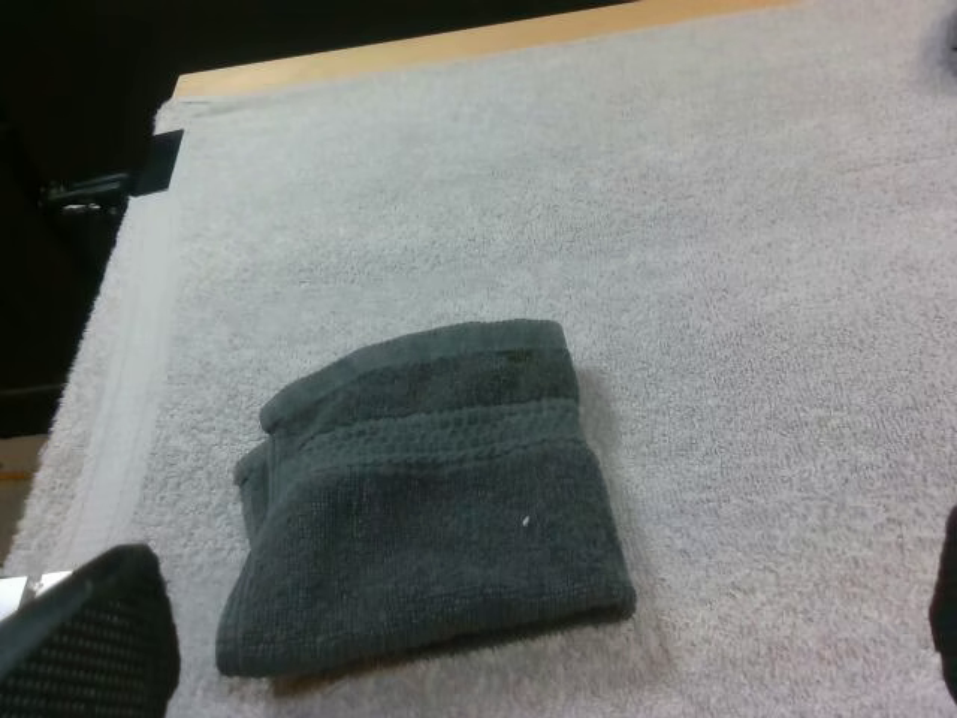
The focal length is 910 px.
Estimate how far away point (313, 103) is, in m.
0.611
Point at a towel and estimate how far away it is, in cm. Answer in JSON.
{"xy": [423, 494], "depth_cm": 34.8}
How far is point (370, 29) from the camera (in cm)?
67.9
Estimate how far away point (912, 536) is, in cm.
33.9
